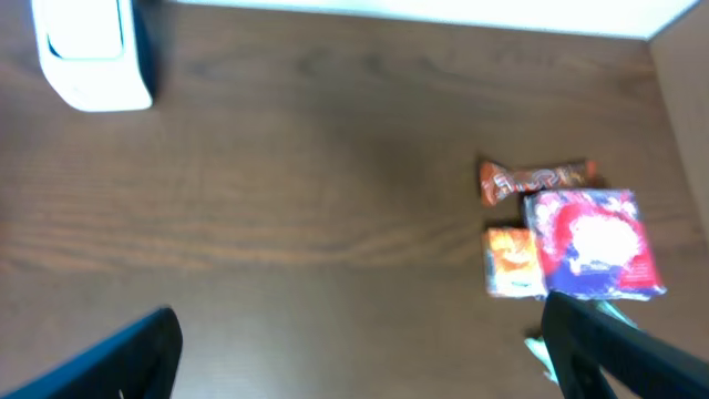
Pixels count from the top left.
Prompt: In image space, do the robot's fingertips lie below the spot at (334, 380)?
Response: no

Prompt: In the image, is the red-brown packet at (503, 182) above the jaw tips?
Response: yes

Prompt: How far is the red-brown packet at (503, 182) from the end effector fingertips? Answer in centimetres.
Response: 38.1

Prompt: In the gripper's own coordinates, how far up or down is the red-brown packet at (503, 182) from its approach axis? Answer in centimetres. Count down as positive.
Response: 8.9

